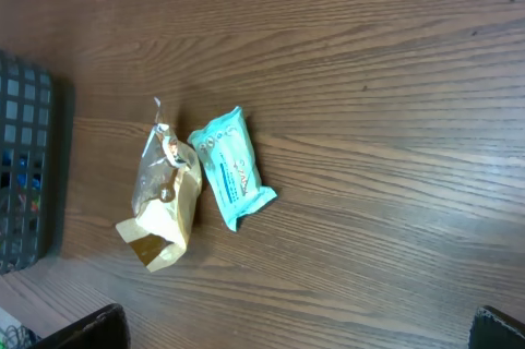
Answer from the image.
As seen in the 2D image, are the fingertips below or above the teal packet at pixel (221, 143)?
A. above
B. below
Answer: B
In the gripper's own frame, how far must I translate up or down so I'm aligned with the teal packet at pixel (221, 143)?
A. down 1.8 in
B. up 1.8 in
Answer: A
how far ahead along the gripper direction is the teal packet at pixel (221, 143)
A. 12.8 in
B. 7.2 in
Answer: A
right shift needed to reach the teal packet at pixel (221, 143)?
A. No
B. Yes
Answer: A
